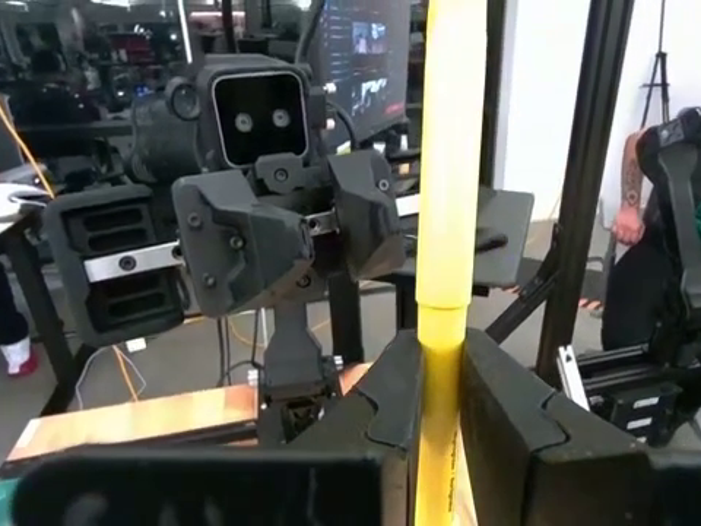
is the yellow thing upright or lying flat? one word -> Upright
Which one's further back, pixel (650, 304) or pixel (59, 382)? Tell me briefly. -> Of pixel (650, 304) and pixel (59, 382), the one farther from the camera is pixel (59, 382).
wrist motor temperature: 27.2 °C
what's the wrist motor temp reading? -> 27.2 °C
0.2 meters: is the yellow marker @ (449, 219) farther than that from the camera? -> No.
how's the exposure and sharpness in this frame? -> It's a bit soft, with the top of the yellow object and the white wall looking very bright.
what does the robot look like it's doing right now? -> It's holding a yellow marker-like object between its gripper fingers.
